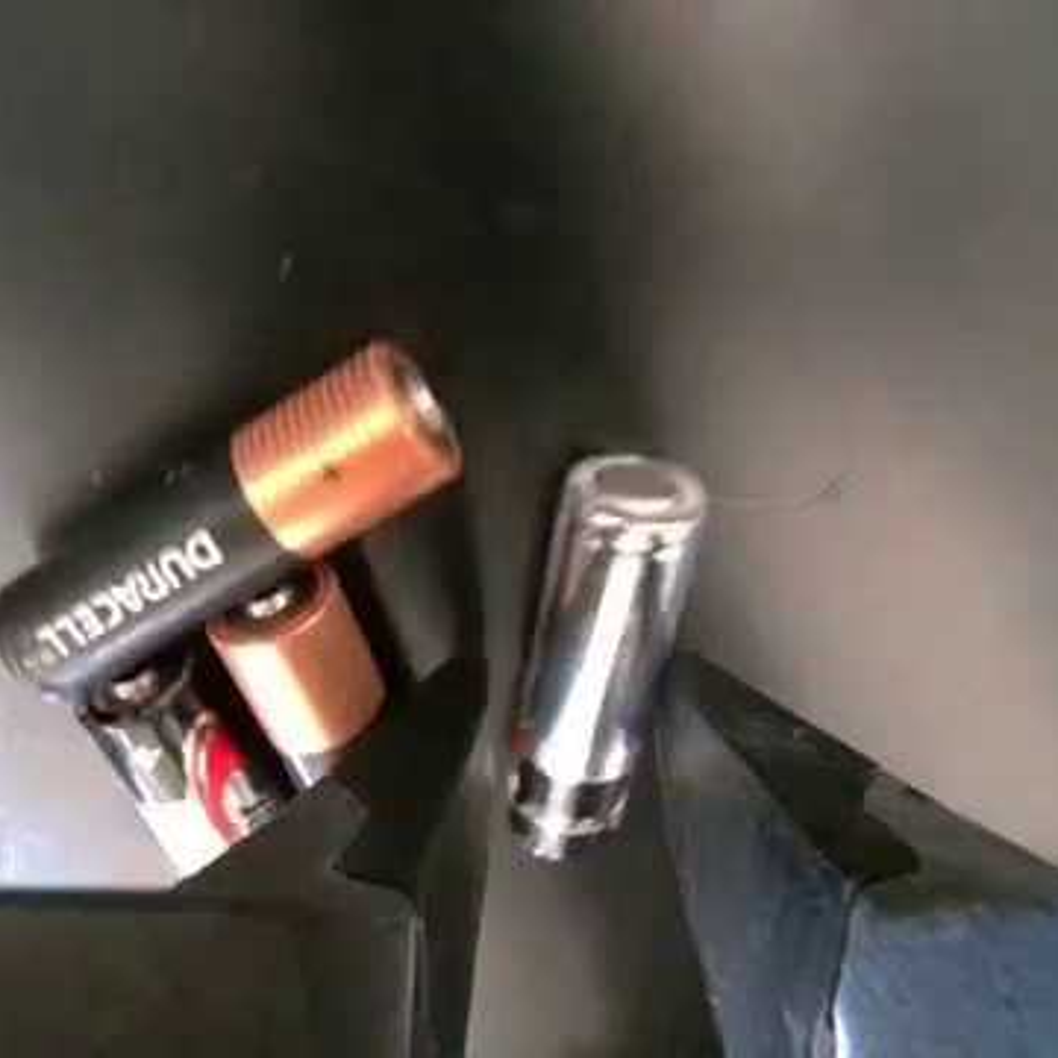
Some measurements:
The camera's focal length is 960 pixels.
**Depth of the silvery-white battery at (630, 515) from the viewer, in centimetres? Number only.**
9.4

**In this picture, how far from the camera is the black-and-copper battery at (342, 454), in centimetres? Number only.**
8.6

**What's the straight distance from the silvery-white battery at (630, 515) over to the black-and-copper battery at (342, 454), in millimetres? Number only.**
29

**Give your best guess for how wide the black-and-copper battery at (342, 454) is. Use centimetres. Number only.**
1.4

